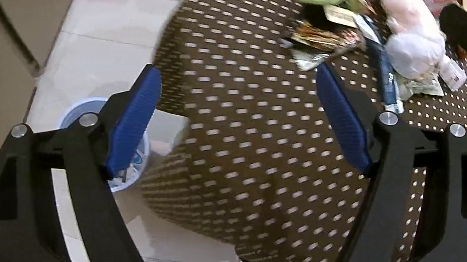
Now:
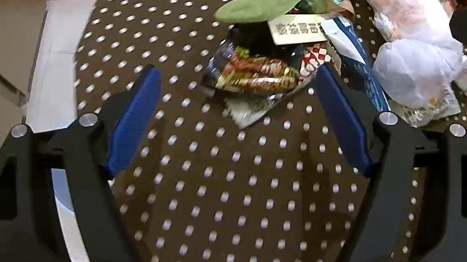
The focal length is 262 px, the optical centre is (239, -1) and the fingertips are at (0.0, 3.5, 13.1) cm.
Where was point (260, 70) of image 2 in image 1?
[317, 34]
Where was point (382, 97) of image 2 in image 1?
[389, 68]
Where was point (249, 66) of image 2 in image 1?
[310, 31]
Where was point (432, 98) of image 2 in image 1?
[423, 73]
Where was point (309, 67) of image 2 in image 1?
[345, 41]
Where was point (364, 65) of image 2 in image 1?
[379, 45]
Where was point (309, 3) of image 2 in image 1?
[347, 3]
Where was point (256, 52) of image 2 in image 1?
[313, 25]
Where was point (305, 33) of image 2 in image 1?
[344, 19]
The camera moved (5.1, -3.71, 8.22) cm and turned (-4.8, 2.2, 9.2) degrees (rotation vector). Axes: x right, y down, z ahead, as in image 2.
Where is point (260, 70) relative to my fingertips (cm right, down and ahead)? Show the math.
Same point in image 1: (317, 34)
Lens distortion: small
Corrected for the turn = (317, 34) rotated by (4.8, -2.2, -9.2) degrees = (309, 0)
Shift in y = 0 - 70 = -70 px
Pixels from centre = 0 - (-1) = 1 px
Depth = (focal length * move down - pixels from centre * move ahead) / shift = (262 * (-3.71) - 1 * 8.22) / (-70) = (-972.02 - 8.22) / (-70) = -980.24 / (-70) = 14.0 cm
Right of the camera = (x - centre x) * depth / focal length = (260 - 239) * 14.0 / 262 = 1.1 cm
Down from the camera = (y - centre y) * depth / focal length = (70 - (-1)) * 14.0 / 262 = 3.8 cm
Offset = (right, down, depth) - fingertips = (1.1, 3.8, 14.0) - (0.0, 3.5, 13.1) = (1.1, 0.3, 0.9) cm
Between the fingers? maybe
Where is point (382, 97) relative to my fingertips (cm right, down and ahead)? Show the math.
Same point in image 1: (389, 68)
Lens distortion: too large to triangulate
Depth by eye ~ 13.5 cm
Right of the camera ~ 8.8 cm
Down from the camera ~ 6.0 cm
Offset = (right, down, depth) - fingertips = (8.8, 6.0, 13.5) - (0.0, 3.5, 13.1) = (8.8, 2.5, 0.4) cm
Between the fingers? no
